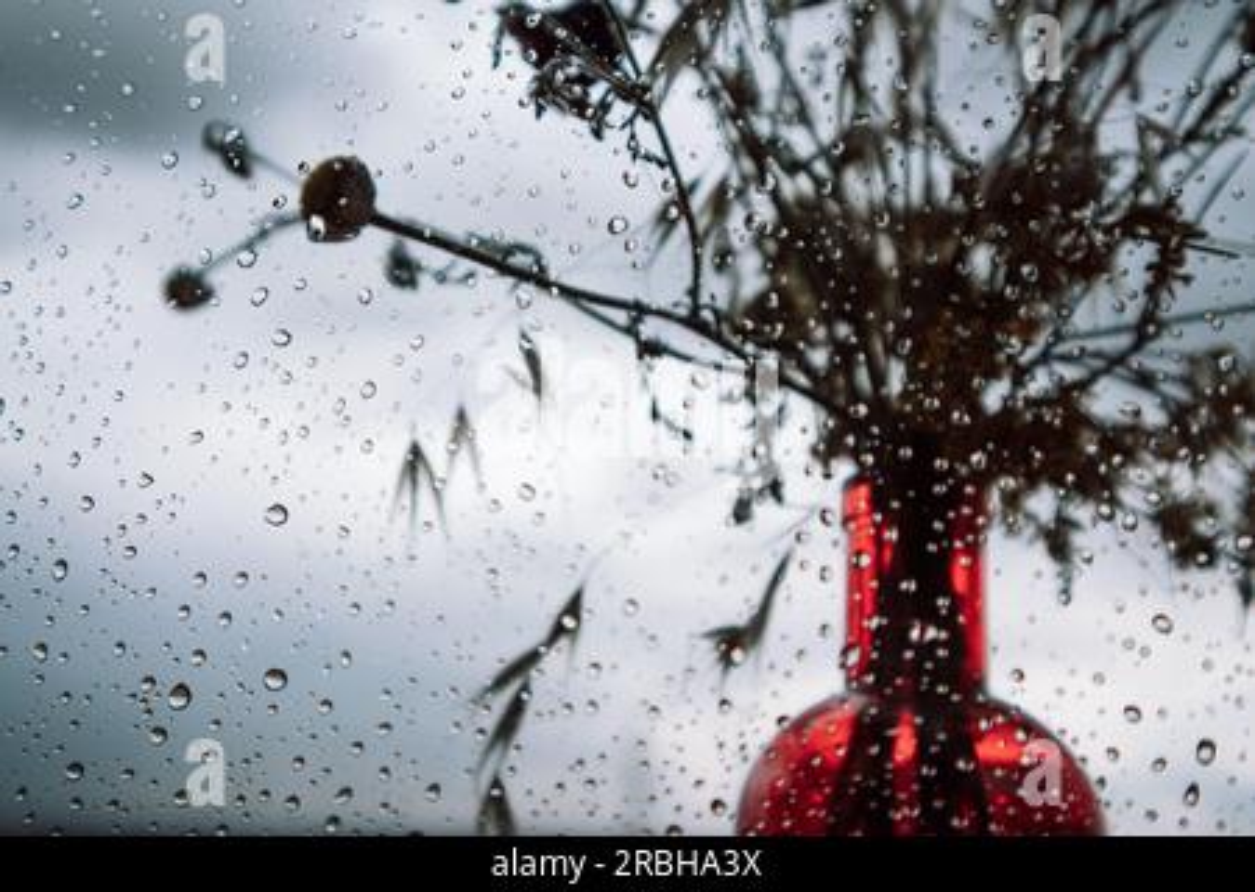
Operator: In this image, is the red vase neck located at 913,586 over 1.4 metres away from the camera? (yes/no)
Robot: No.
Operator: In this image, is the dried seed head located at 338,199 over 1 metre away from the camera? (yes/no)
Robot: No.
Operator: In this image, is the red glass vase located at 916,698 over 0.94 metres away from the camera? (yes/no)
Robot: No.
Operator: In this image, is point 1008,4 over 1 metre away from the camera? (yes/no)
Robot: No.
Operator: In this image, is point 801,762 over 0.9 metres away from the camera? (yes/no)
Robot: No.
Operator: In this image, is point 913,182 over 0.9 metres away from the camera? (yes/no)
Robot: No.
